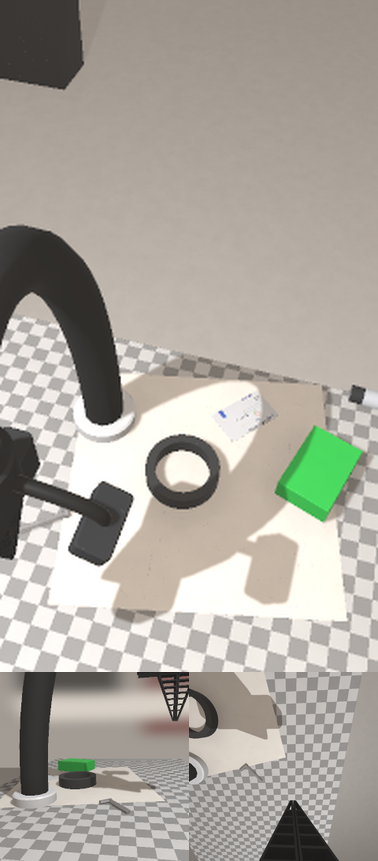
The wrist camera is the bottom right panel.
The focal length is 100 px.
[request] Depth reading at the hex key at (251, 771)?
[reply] ~28.6 cm
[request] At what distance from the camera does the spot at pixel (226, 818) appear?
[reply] ~36.6 cm
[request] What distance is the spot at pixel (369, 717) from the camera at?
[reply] ~105.1 cm
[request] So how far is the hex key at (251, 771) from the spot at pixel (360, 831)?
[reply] ~224.6 cm
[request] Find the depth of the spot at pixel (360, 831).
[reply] ~168.9 cm
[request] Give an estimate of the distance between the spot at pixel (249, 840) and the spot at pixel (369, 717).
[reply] ~146.2 cm
